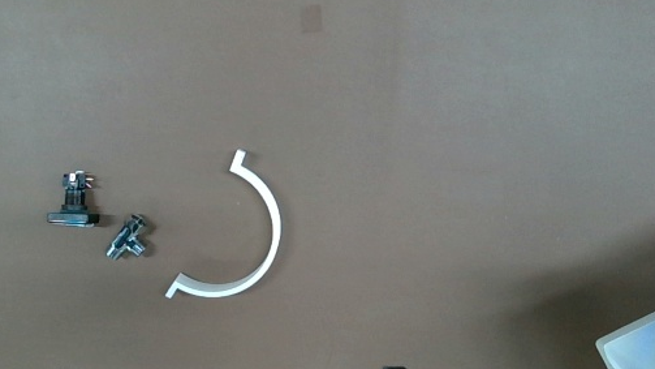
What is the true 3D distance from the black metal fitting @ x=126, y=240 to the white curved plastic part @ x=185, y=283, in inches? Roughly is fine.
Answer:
3
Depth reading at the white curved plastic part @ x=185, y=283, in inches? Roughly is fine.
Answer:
24
